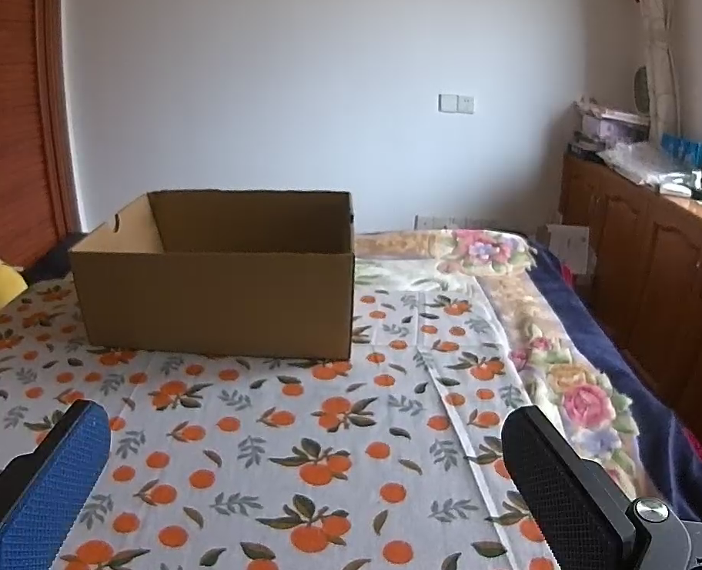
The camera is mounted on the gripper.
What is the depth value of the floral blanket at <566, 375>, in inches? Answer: I'd estimate 35.0 inches.
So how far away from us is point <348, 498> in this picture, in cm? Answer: Approximately 33.4 centimetres.
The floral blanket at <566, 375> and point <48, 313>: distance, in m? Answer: Roughly 0.926 metres in a straight line.
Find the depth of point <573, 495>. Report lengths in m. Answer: Estimated at 0.079 metres.
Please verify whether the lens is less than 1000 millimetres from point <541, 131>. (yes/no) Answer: no
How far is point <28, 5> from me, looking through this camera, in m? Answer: 0.926 metres from the camera.
